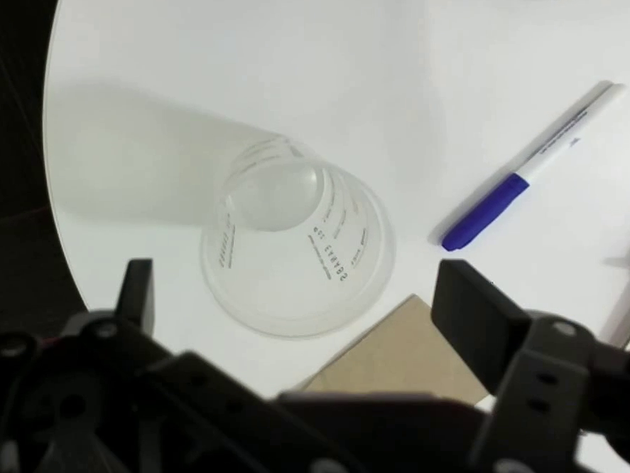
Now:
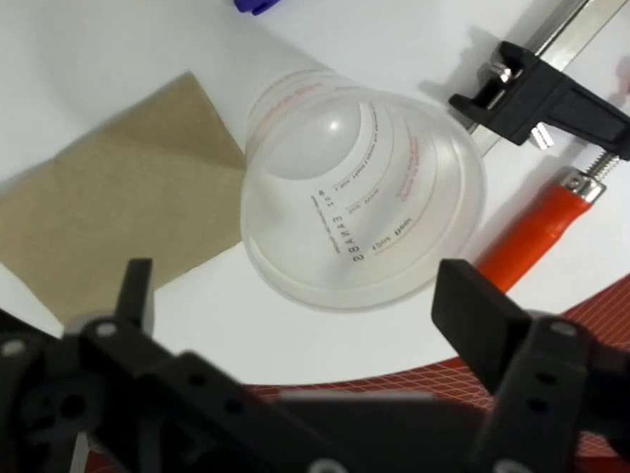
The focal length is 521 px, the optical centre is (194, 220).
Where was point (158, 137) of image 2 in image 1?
[392, 344]
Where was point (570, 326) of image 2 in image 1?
on the gripper
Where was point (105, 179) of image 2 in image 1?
[355, 381]
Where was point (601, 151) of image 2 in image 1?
out of view
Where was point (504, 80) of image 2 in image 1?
out of view
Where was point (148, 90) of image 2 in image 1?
[377, 313]
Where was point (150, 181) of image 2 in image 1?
[390, 375]
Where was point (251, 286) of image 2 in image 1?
hidden
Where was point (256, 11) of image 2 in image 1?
[455, 249]
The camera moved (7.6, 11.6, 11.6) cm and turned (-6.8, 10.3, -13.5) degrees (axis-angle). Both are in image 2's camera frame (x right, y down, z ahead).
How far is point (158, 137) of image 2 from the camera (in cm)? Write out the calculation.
In image 1: (392, 344)
Lens distortion: small
Corrected for the turn = (392, 344) rotated by (6.8, -10.3, 13.5) degrees = (263, 306)
Disparity in y = 306 - 137 = 169 px
Pixels from centre = 306 - 220 = 86 px
Depth = (focal length * move down - pixels from centre * move ahead) / disparity = (521 * 11.6 - 86 * 11.6) / 169 = (6043.6 - 997.6) / 169 = 5046 / 169 = 29.9 cm
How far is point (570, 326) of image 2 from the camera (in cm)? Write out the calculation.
In image 1: it moves with the camera, so can't triangulate
Depth by eye ~ 11.6 cm
